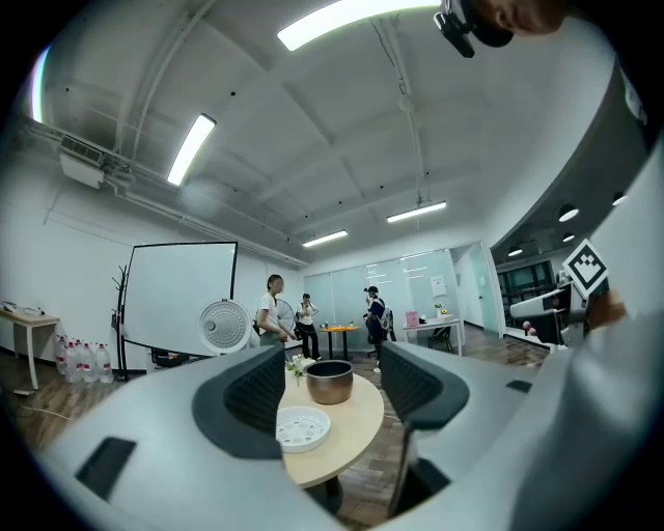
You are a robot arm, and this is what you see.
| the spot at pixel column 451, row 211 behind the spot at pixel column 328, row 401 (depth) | 10 feet |
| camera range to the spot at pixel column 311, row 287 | 17 feet |
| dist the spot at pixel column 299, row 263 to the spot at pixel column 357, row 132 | 13 feet |
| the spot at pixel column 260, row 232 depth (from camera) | 13 feet |
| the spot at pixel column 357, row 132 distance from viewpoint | 7 feet |
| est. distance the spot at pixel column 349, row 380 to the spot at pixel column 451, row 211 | 15 feet |
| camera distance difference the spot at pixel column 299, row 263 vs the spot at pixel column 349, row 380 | 15 feet |
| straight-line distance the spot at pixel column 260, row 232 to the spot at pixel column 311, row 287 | 8 feet |
